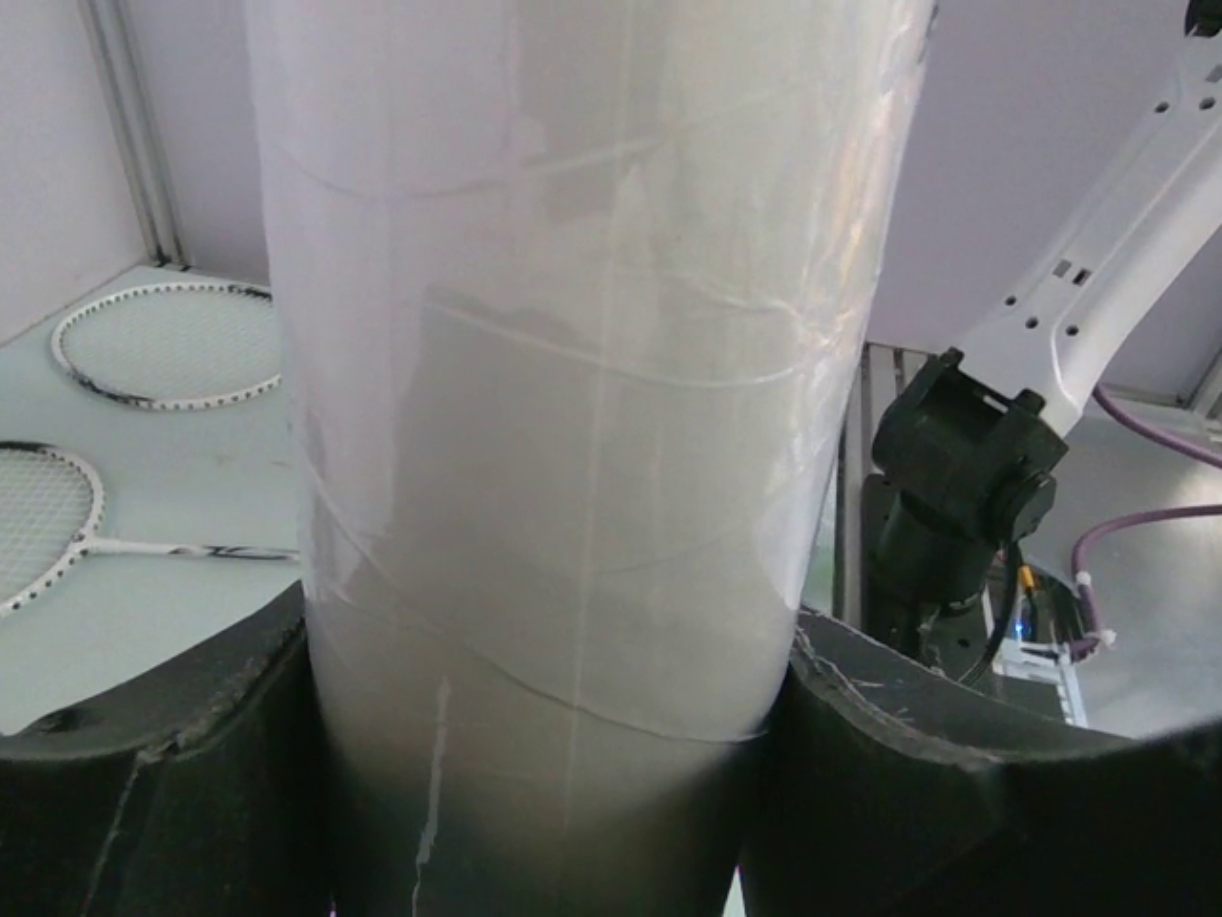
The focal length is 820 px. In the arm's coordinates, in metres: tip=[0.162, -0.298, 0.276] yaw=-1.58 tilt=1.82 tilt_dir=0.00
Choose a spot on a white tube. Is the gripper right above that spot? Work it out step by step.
White tube: pixel (579, 180)
Spot straight below the gripper: below the picture
Gap right in the picture ≈ 0.002 m
Gap up in the picture ≈ -0.055 m, after correcting for the viewing angle (in raw pixels, the point is above the landing spot)
Picture right, in the arm's axes = (cos(yaw), sin(yaw)) = (cos(-1.58), sin(-1.58)) = (-0.009, -1.000)
Picture up, in the arm's axes = (-sin(yaw), cos(yaw)) = (1.000, -0.009)
Move = gap right · picture right + gap up · picture up = 0.002 · (-0.009, -1.000) + (-0.055) · (1.000, -0.009) = (-0.055, -0.002) m
Target = tip + move = (0.162, -0.298) + (-0.055, -0.002) = (0.107, -0.300) m
Length of the move = √((-0.055)² + (-0.002)²) = 0.055 m
Lined up (within 0.02 m)? 0.055 ≥ 0.02, so no
